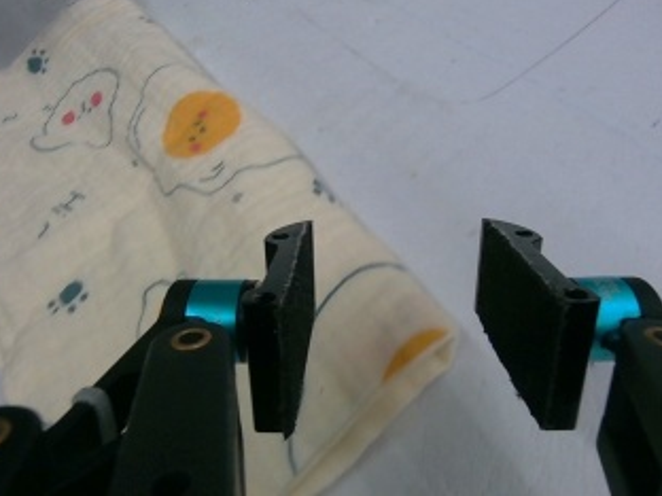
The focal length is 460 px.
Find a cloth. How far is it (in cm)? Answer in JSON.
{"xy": [113, 179], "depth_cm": 21.2}
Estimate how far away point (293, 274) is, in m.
0.081
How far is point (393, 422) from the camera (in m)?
0.138
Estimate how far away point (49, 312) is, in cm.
18.2
